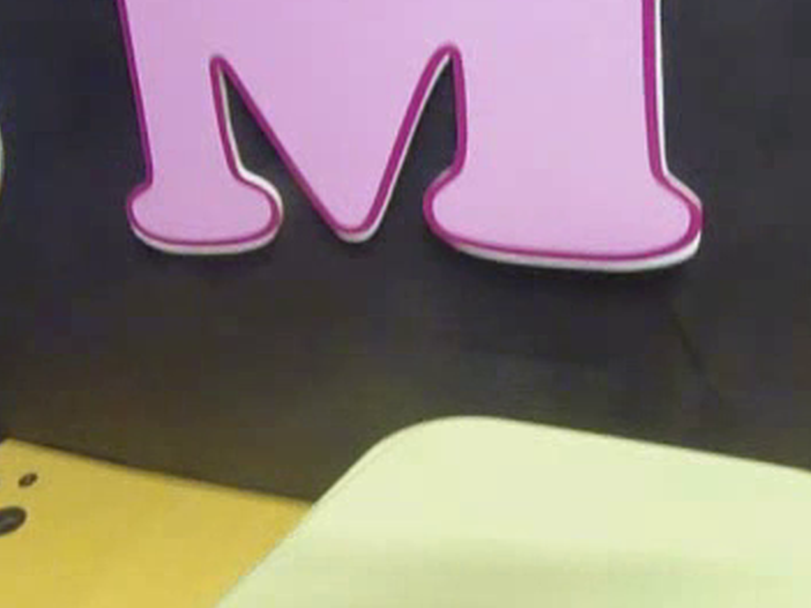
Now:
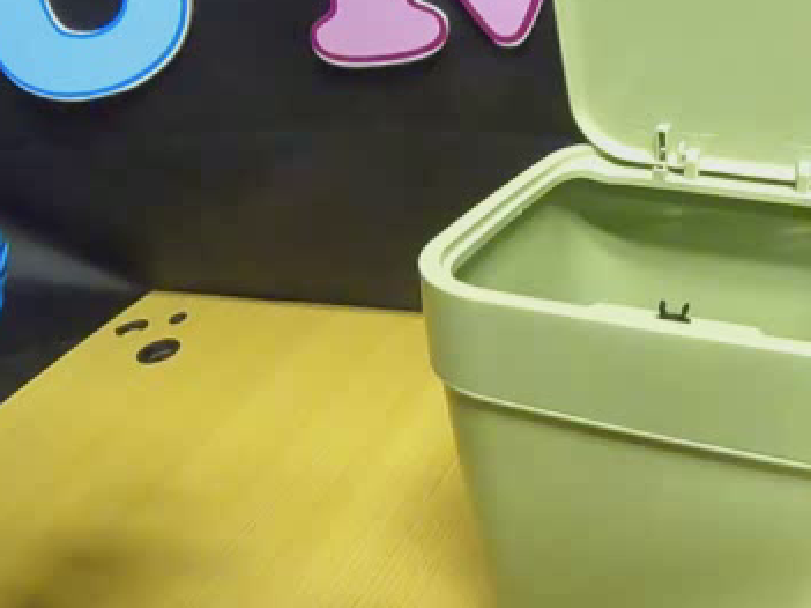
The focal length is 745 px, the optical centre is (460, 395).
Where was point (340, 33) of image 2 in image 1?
[158, 208]
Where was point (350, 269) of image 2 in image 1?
[205, 451]
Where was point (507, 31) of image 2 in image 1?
[352, 219]
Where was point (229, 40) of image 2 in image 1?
[46, 201]
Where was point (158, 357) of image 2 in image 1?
[3, 528]
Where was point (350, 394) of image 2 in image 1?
[202, 590]
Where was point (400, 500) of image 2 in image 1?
out of view
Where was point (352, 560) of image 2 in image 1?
out of view
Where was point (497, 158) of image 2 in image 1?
[346, 357]
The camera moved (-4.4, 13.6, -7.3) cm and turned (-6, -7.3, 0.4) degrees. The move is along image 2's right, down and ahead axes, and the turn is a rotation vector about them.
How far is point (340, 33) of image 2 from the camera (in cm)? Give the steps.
Match in image 1: (158, 208)
Lens distortion: too large to triangulate
Estimated depth ≈ 51.4 cm
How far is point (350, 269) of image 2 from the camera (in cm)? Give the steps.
Match in image 1: (205, 451)
Lens distortion: too large to triangulate
Estimated depth ≈ 75.1 cm
